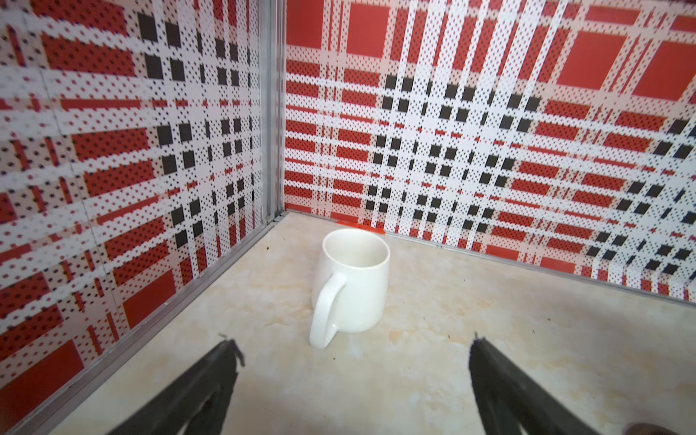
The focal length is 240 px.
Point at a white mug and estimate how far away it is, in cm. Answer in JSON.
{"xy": [351, 280], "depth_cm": 25.1}
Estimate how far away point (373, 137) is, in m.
0.50
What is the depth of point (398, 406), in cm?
22.7
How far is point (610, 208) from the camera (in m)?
0.47
